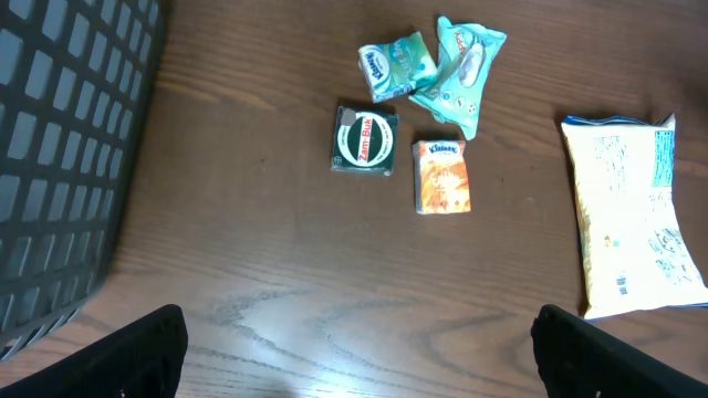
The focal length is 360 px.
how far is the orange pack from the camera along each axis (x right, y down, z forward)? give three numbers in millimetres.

(83, -30, 356)

